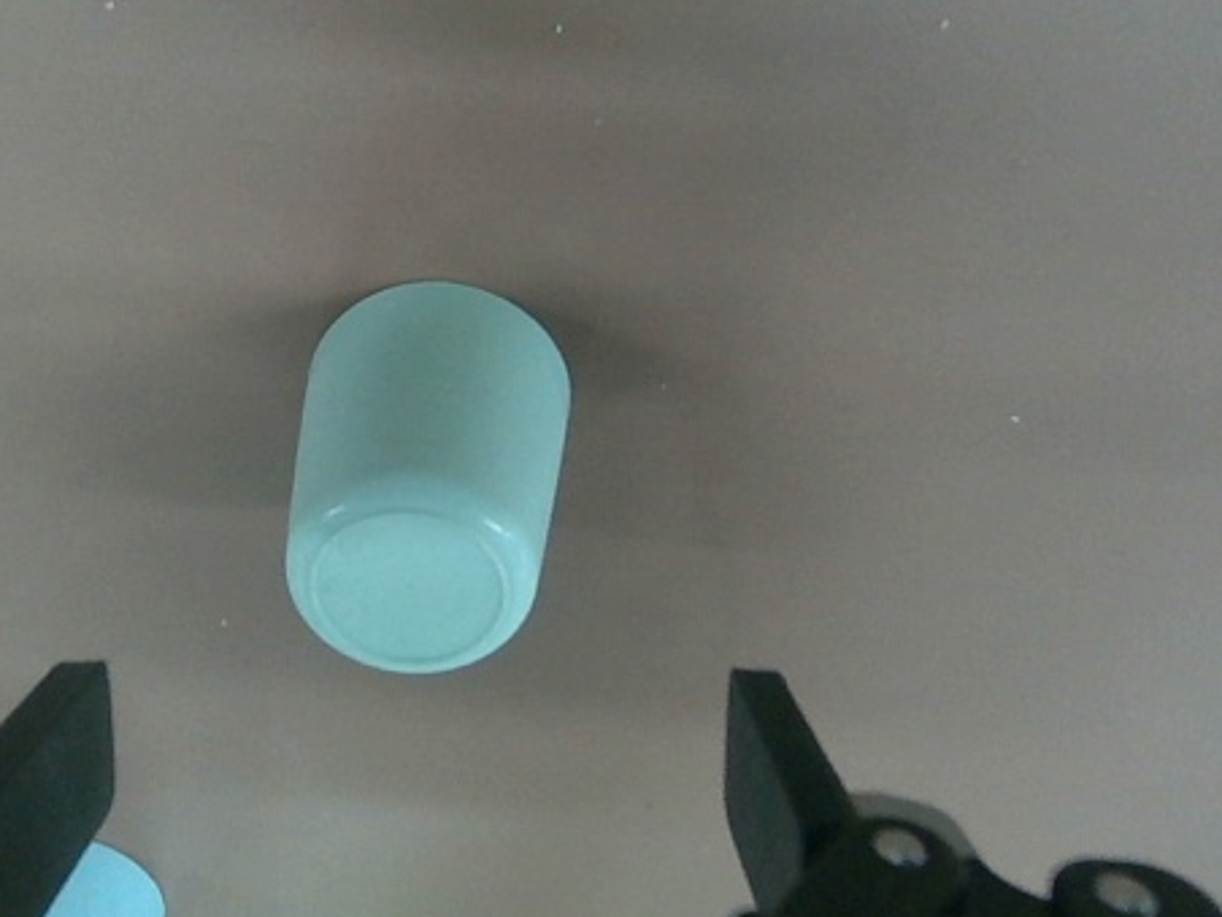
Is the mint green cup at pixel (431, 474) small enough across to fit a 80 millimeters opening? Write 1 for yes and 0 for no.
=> 1
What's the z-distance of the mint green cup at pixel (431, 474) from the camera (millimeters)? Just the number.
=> 225
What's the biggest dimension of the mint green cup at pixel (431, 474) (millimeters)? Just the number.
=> 102
